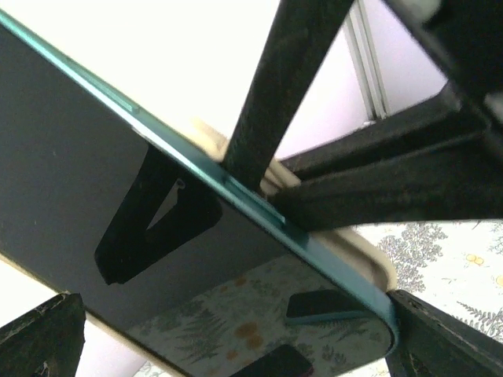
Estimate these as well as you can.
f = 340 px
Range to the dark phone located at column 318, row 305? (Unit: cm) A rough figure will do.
8
